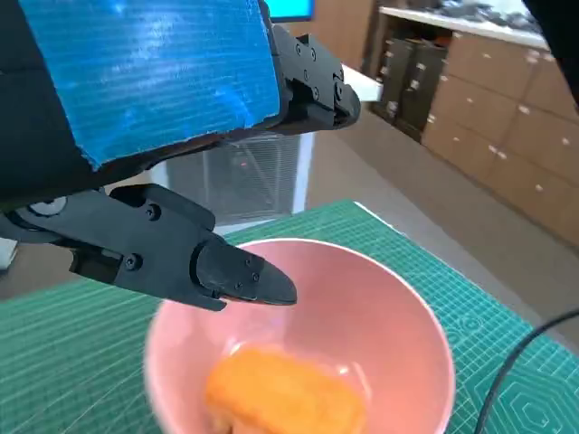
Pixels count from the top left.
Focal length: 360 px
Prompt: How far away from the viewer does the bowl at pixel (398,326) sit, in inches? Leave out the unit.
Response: 10.7

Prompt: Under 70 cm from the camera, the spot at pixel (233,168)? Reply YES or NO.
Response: NO

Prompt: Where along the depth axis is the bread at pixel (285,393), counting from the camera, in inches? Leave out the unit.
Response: 9.4

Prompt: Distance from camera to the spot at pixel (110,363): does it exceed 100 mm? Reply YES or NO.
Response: YES

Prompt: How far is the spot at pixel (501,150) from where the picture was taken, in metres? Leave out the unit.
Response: 2.093

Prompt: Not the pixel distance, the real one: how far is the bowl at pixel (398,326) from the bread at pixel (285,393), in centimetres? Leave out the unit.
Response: 9.9

